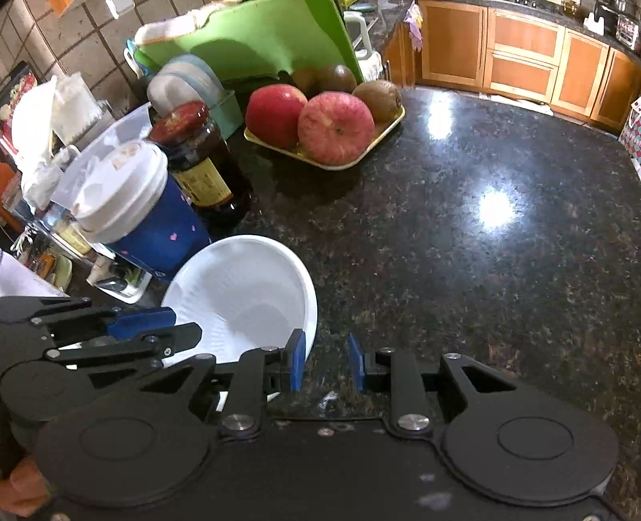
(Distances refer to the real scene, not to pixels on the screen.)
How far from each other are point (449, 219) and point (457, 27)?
7.493 feet

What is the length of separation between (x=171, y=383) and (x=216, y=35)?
522 mm

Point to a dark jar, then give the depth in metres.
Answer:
(200, 160), 0.254 metres

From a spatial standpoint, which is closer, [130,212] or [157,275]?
[130,212]

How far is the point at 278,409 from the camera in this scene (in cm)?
22.1

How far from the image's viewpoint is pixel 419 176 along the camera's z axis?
30.9 centimetres

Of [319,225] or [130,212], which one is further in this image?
[319,225]

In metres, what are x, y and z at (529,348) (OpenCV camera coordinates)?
(0.169, 0.070, 0.201)

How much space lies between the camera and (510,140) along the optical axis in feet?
1.026

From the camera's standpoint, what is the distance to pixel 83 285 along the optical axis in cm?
34.3

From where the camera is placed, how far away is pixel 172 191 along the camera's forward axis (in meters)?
0.208

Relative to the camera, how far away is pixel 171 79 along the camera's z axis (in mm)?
328

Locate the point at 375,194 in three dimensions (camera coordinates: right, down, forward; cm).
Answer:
(5.1, -7.4, 30.7)

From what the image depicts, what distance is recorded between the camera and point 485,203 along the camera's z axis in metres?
0.276

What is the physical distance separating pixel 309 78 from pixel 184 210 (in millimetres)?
287

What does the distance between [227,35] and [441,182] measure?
1.345 feet

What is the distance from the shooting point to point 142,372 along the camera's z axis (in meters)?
0.123

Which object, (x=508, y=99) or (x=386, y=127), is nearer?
(x=386, y=127)
